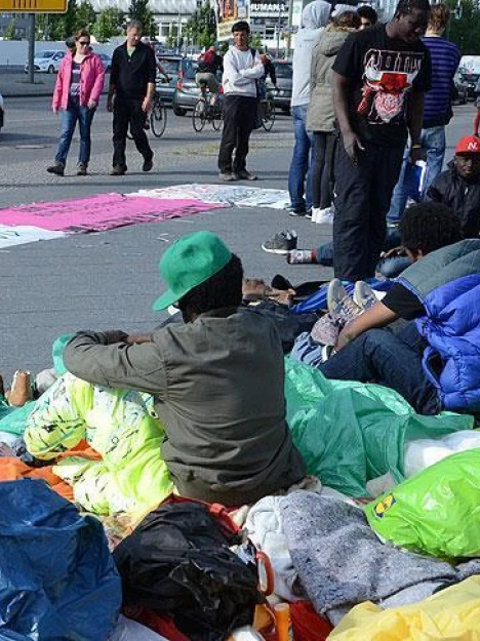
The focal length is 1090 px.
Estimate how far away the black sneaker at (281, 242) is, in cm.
909.4
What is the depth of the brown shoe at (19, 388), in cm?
513.7
